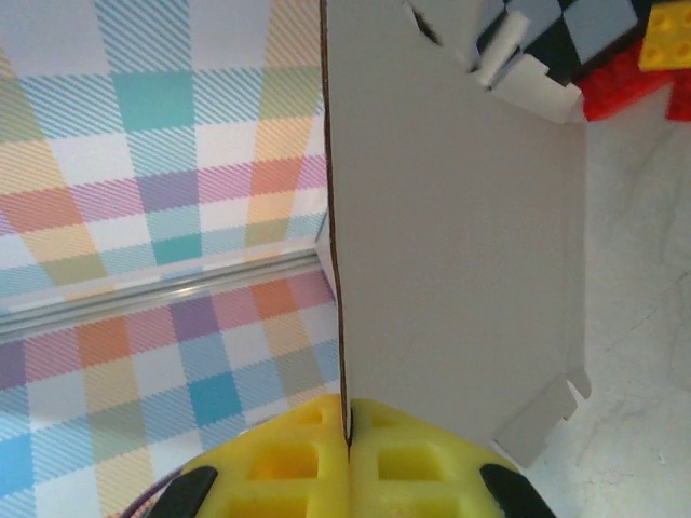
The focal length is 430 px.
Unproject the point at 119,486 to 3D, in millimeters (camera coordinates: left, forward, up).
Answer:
(378, 719, -386)

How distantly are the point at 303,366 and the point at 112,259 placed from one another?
0.427 meters

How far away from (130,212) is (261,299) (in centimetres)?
36.2

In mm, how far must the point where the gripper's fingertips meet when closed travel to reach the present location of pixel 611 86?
321

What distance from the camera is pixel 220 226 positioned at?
2.619ft

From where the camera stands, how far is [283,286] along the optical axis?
3.223 ft

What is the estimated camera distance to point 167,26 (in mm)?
447

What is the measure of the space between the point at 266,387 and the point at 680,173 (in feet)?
2.488

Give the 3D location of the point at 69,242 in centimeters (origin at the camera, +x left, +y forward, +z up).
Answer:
(43.7, 67.9, 3.0)

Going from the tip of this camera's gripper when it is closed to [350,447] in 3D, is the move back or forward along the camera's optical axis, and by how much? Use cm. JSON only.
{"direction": "back", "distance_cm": 2.3}

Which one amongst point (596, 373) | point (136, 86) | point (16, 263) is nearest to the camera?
point (596, 373)

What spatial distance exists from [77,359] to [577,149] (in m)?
0.876

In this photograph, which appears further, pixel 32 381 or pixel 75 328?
pixel 75 328

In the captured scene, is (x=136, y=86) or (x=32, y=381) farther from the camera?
(x=32, y=381)

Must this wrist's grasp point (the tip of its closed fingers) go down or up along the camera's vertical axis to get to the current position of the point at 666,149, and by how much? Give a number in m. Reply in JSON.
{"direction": "up", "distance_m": 0.113}

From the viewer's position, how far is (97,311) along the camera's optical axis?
83.9 centimetres

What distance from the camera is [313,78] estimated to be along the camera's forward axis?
57.5 centimetres

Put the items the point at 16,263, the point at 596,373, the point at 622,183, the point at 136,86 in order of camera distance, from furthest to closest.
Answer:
the point at 16,263 > the point at 136,86 > the point at 596,373 > the point at 622,183

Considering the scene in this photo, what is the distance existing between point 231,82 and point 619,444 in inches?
22.57

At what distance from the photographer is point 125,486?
28.38 inches

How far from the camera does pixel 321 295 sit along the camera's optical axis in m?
0.995

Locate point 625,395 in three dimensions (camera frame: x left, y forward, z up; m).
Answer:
(-0.244, 0.359, -0.116)

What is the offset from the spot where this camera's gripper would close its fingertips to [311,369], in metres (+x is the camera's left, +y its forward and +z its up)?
(0.063, 0.808, -0.197)

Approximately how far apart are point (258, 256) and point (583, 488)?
2.362 ft

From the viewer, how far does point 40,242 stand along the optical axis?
0.655 metres

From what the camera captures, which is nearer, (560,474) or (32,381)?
(560,474)

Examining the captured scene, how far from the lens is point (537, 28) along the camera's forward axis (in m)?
0.318
